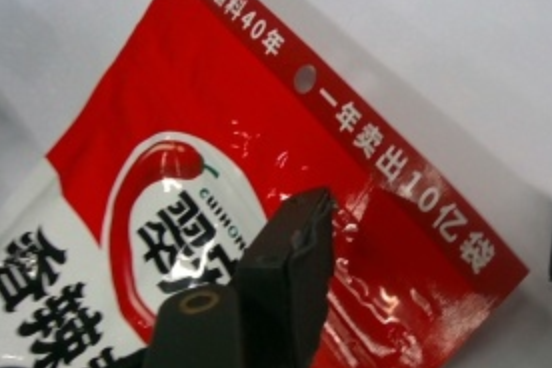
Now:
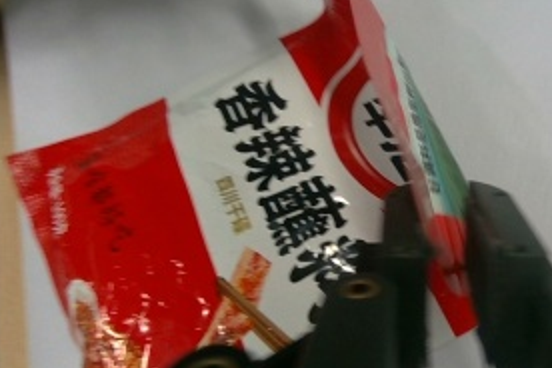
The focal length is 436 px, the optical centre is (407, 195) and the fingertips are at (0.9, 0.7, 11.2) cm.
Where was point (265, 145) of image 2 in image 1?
[49, 318]
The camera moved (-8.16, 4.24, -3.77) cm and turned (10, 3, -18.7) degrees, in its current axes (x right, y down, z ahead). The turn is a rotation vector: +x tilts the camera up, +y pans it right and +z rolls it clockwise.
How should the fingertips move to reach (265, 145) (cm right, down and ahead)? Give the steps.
In image 1: (49, 318)
Lens distortion: small
Corrected for the turn = (49, 318) rotated by (-10, -3, 18.7) degrees = (-44, 271)
Shift in x = -44 - 265 = -309 px
Pixels from centre = -44 - 407 = -451 px
Depth = (focal length * move right - pixels from centre * move ahead) / shift = (436 * (-8.16) - (-451) * (-3.77)) / (-309) = (-3557.76 - 1700.27) / (-309) = -5258.03 / (-309) = 17.0 cm
Right of the camera = (x - centre x) * depth / focal length = (265 - 407) * 17.0 / 436 = -5.5 cm
Down from the camera = (y - centre y) * depth / focal length = (145 - 195) * 17.0 / 436 = -1.9 cm
Offset = (right, down, depth) - fingertips = (-5.5, -1.9, 17.0) - (0.9, 0.7, 11.2) = (-6.4, -2.6, 5.8) cm
Is that point where the fingertips would close? no
